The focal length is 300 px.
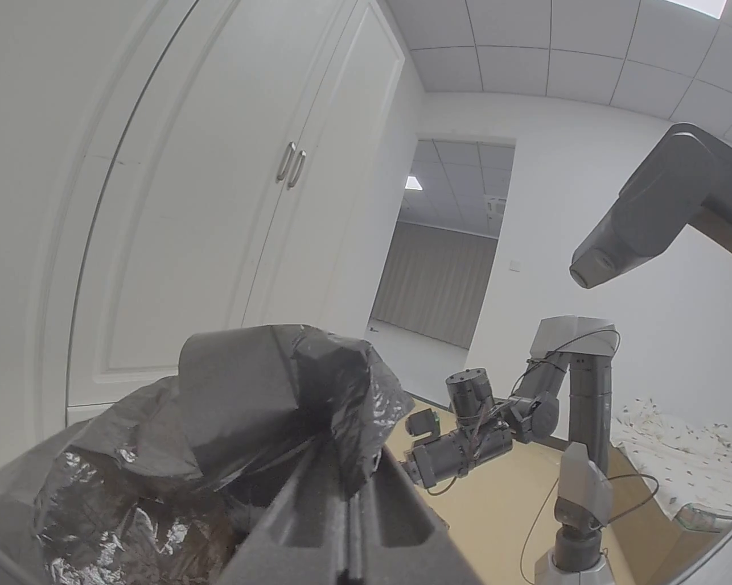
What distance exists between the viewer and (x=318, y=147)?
77.6 centimetres

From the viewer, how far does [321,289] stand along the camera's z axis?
992 millimetres

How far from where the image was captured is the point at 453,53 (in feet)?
6.719

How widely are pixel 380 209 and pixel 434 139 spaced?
39.48 inches

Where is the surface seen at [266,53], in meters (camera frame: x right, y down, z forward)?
(-0.218, -0.541, 0.522)

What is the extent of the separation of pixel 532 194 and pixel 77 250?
107.87 inches

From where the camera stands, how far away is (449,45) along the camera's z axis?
196.3 cm

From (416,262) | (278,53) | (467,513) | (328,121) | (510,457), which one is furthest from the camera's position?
(416,262)

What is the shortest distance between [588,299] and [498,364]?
2.845ft

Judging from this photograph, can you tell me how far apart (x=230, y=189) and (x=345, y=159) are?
0.455m

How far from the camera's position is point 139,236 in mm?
426

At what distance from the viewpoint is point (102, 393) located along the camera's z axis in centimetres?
41.6

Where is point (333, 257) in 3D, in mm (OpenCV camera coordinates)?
(-110, -120, 1007)

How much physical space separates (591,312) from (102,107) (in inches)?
107.51

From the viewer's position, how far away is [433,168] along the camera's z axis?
4.278 metres

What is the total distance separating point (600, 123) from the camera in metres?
1.959

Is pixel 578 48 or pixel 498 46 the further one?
pixel 498 46

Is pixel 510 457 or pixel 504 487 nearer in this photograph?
pixel 504 487

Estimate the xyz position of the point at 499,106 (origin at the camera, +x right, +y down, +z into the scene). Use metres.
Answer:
(1.285, -1.734, 2.359)

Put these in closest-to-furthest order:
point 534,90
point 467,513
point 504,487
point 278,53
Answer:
point 278,53
point 467,513
point 504,487
point 534,90

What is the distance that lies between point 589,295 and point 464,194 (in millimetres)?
3310

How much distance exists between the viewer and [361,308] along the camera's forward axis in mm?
2718

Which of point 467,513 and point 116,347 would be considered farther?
point 467,513
